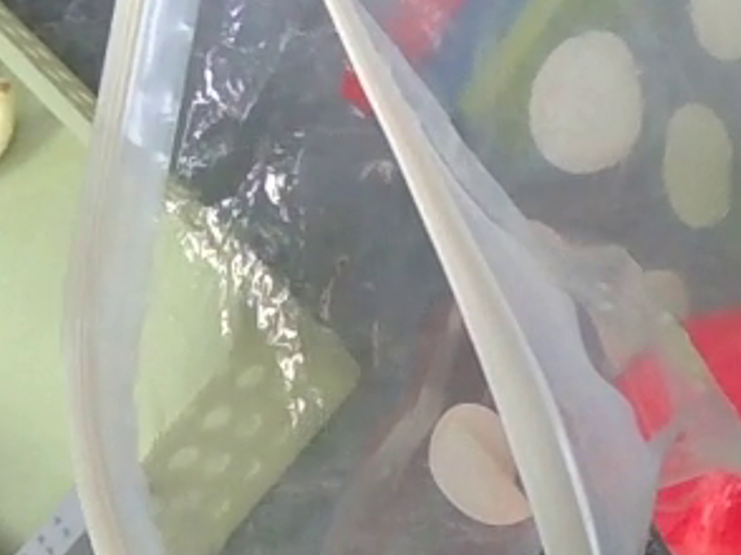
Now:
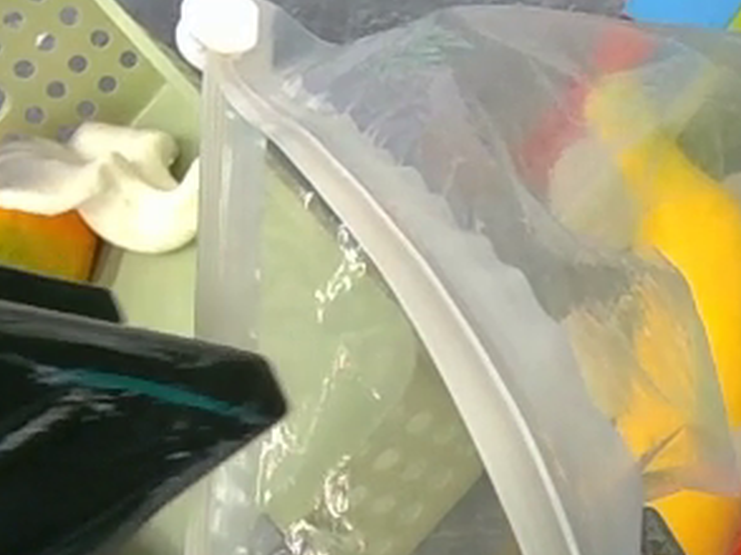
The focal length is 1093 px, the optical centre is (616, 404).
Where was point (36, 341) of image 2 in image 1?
moved
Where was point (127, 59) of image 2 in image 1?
out of view
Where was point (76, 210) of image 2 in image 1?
out of view
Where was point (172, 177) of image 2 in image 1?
out of view
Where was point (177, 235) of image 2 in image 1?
out of view
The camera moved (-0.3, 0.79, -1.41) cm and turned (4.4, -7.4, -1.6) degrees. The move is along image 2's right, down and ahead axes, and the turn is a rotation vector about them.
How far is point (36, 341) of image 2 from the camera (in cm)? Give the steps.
Match in image 1: it moved, so can't triangulate
Depth by eye ≈ 16.0 cm
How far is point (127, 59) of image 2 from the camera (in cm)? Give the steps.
Match in image 1: out of view, so can't triangulate
Depth by eye ≈ 47.5 cm
